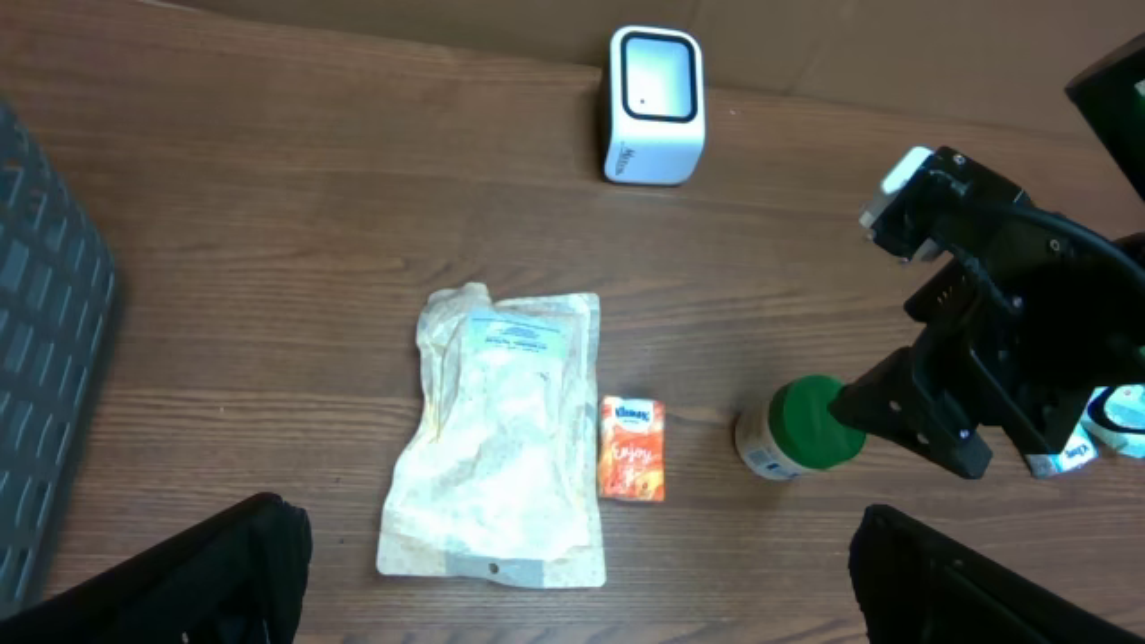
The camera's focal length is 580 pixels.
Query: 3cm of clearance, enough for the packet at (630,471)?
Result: no
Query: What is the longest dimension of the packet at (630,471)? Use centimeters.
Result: approximately 7.4cm
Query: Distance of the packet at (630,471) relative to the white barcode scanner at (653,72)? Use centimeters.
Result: approximately 35.3cm
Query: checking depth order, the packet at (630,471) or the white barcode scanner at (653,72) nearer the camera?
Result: the packet
